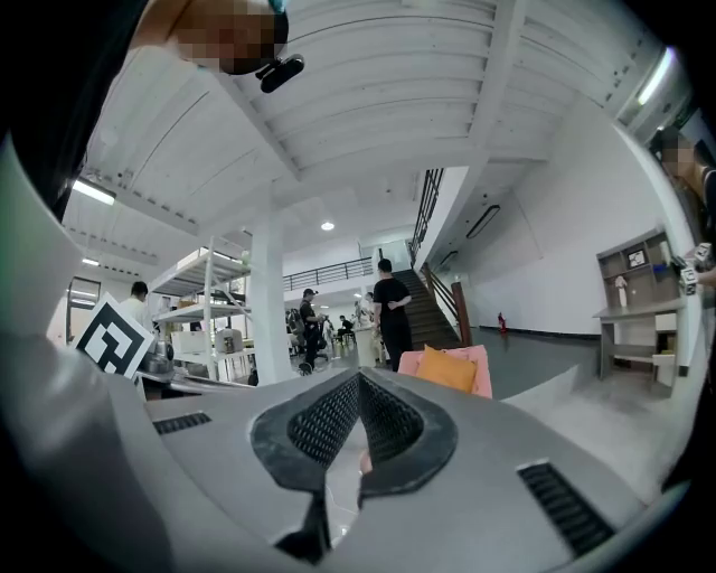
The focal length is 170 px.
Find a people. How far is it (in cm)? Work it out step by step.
Location: (392, 296)
Endpoints: (375, 315), (406, 314)
Size in the image = √((406 - 375)² + (315 - 314)²) = 31 px
True size ≈ 42.8 cm
Depth = focal length · true size / size in the image = 170 · 42.8 / 31 = 234.7 cm
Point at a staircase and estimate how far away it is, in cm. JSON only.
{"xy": [431, 329], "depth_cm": 354.6}
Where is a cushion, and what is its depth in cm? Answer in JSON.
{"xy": [441, 368], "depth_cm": 93.2}
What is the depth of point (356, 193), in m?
6.115
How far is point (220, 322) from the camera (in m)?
5.501
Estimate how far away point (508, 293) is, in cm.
290.0
